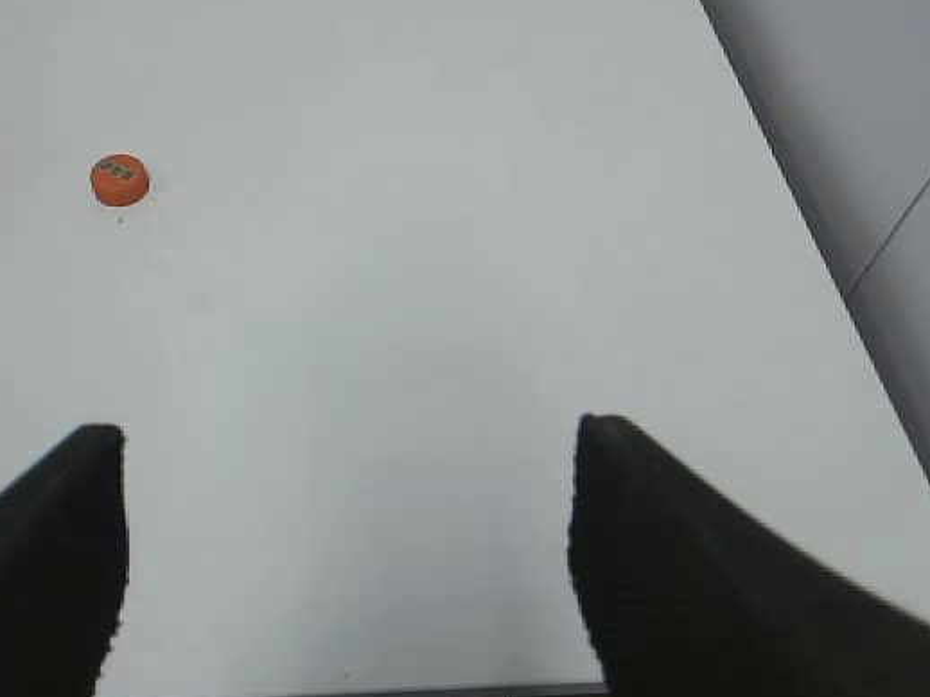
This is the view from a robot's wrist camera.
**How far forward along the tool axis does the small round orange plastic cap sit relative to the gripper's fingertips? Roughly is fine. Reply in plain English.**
36 cm more.

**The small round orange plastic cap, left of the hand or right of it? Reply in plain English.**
Hmm, left.

